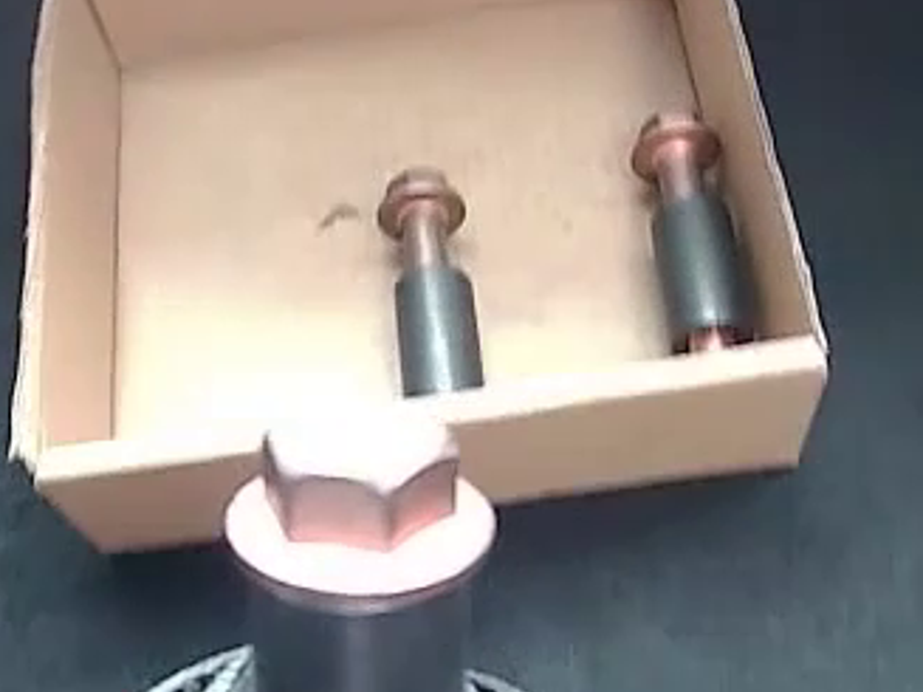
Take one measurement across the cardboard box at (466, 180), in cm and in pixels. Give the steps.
True size ≈ 16.8 cm
Edge pixels: (28, 237), (770, 142)
Size in pixels = √((770 − 28)² + (237 − 142)²) = 748 px
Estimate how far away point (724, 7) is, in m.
0.305
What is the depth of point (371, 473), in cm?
10.6
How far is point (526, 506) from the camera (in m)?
0.289
